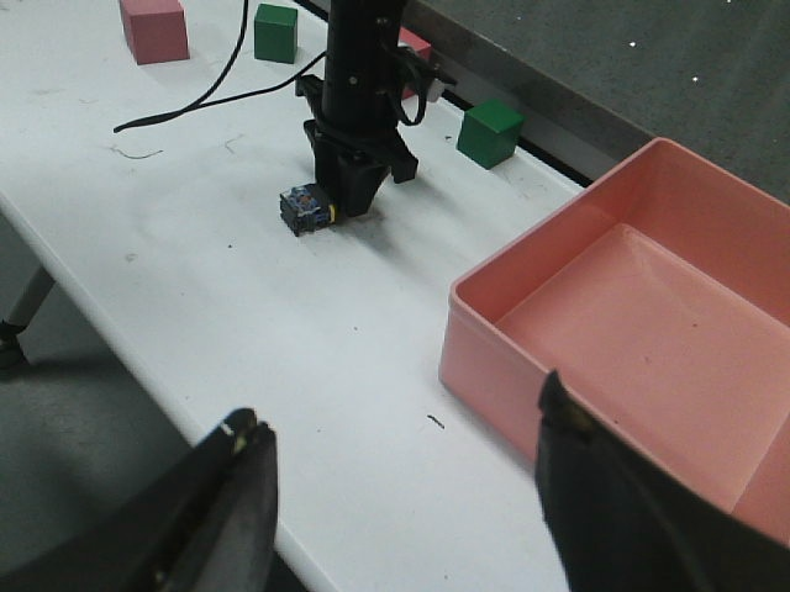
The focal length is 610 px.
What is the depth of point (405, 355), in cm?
48.7
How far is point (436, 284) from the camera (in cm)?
54.5
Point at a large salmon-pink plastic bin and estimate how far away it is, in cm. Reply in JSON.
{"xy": [648, 292], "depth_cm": 56.8}
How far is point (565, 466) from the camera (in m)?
0.097
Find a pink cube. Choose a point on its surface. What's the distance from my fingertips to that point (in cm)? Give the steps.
Where the fingertips would meet: at (407, 448), depth ~ 11.7 cm
Pink cube: at (154, 27), depth ~ 68.4 cm
Ahead = object depth - fingertip depth = 68.4 - 11.7 = 56.7 cm
Right of the fingertips ~ -26.7 cm
Down from the fingertips ~ -31.5 cm
Distance = sqrt(ahead**2 + right**2 + down**2) = sqrt(56.7**2 + (-26.7)**2 + (-31.5)**2) = 70.1 cm
